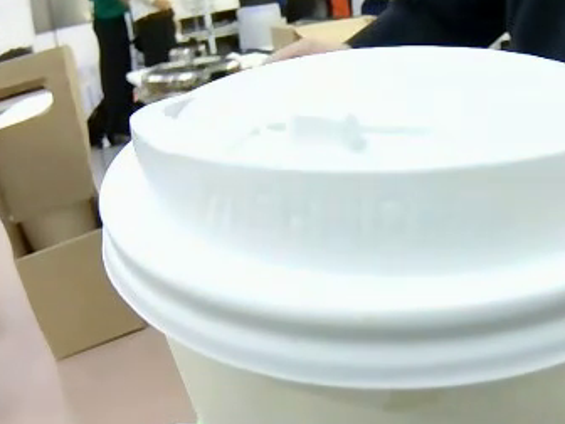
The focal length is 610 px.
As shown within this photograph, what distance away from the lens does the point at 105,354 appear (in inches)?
18.14

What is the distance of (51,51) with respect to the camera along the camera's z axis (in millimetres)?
476

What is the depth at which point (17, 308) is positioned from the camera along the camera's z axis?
0.554 meters

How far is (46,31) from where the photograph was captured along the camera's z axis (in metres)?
5.728

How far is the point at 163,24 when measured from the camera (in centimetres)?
398.1

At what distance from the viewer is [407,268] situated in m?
0.065

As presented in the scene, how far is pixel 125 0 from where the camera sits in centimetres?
400.2

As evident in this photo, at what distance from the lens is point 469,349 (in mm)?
63

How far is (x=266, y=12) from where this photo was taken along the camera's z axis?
4641 millimetres

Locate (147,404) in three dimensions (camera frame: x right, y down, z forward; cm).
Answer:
(-9.4, 12.8, 39.4)
